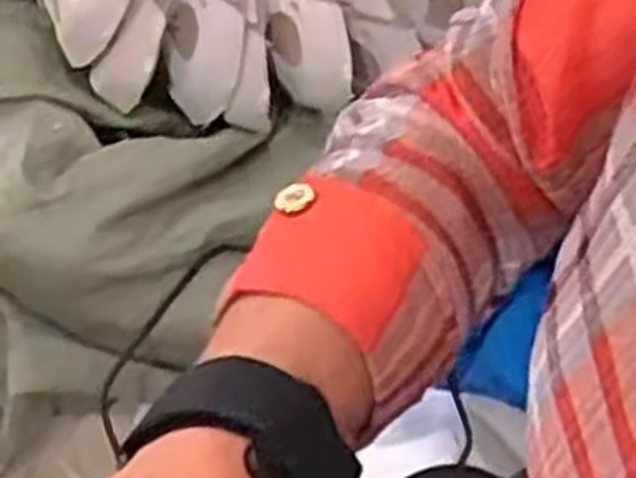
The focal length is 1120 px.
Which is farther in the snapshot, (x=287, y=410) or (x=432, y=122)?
(x=432, y=122)

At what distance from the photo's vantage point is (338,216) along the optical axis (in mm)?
340

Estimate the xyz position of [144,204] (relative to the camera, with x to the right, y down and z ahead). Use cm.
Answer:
(-12.3, -2.4, 78.8)

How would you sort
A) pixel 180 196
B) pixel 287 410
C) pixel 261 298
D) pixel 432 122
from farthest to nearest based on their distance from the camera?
pixel 180 196, pixel 432 122, pixel 261 298, pixel 287 410

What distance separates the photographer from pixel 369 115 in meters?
0.371

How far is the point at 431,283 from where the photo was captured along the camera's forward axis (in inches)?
13.48

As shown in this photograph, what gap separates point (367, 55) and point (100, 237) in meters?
0.263

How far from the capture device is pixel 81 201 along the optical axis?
76.2 centimetres

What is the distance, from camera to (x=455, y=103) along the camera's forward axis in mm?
359

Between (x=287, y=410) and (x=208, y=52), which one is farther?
(x=208, y=52)

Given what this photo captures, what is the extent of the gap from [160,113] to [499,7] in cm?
54.6

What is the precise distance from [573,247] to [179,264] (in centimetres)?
56.3

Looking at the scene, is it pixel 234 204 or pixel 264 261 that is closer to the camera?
pixel 264 261

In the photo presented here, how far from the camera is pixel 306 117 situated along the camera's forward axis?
0.860 m

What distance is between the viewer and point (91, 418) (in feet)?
2.918

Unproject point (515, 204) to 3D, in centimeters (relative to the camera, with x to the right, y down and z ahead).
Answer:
(6.2, -1.1, 36.5)

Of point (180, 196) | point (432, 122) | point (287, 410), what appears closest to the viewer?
point (287, 410)

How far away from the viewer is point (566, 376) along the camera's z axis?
0.253m

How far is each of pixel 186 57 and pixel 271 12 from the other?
75 millimetres

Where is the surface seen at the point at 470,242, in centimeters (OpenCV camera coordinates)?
(4.7, 0.1, 36.0)

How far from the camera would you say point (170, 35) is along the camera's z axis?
831mm

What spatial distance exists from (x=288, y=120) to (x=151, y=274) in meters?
0.163

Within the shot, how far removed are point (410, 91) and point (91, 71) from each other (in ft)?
1.608
